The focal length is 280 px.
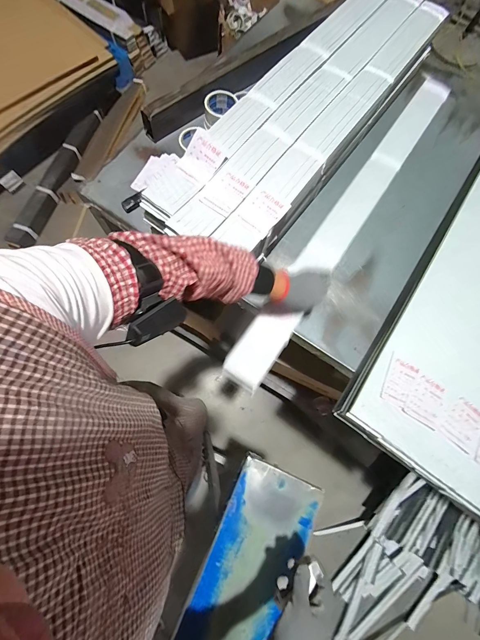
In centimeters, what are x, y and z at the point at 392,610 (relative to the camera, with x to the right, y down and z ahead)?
(65.4, 124.3, 120.8)

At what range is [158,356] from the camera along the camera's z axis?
1.373 m

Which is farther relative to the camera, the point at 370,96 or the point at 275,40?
the point at 275,40

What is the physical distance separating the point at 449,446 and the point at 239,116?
805 mm

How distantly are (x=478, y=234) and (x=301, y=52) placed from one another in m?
0.629

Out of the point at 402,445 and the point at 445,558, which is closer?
the point at 402,445

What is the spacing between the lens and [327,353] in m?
0.683

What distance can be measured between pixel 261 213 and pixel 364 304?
358 mm

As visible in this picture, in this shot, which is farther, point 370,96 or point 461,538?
point 461,538

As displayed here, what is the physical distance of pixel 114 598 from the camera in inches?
8.95

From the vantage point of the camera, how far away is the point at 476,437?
56.0cm

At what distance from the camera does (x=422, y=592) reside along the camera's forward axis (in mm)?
1199

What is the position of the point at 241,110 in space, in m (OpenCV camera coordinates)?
(0.003, -0.463, 0.622)

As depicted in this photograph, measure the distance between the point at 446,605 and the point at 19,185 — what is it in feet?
9.774

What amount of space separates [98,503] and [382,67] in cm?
102.9

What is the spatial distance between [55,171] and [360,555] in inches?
97.75

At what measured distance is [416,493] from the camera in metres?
1.240

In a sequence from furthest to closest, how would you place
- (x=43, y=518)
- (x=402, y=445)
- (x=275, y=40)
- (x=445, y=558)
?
(x=445, y=558) > (x=275, y=40) > (x=402, y=445) > (x=43, y=518)

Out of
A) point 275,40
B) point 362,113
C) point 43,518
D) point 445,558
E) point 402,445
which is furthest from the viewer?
point 445,558

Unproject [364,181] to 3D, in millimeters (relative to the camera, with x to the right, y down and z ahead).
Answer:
(307, -343, 699)

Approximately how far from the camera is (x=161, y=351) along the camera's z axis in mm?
1374

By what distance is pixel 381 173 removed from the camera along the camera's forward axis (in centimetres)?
70.7

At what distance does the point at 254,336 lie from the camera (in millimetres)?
584
